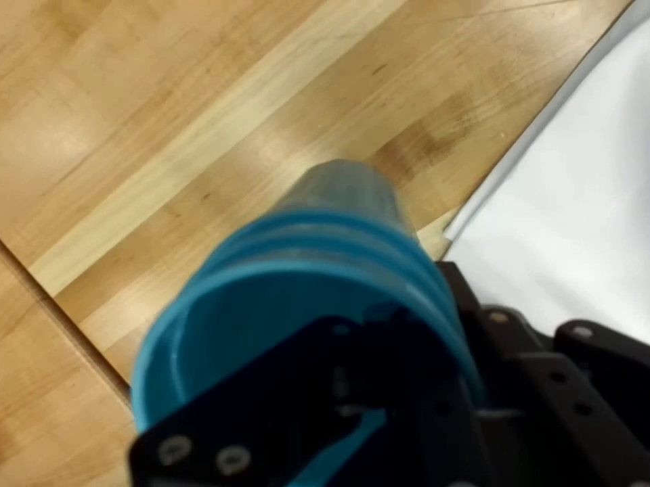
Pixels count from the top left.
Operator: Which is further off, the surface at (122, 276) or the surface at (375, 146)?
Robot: surface at (122, 276)
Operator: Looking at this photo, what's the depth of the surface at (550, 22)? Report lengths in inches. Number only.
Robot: 10
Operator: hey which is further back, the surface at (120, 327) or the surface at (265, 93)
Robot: surface at (120, 327)
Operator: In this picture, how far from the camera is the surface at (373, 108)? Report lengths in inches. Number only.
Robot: 11
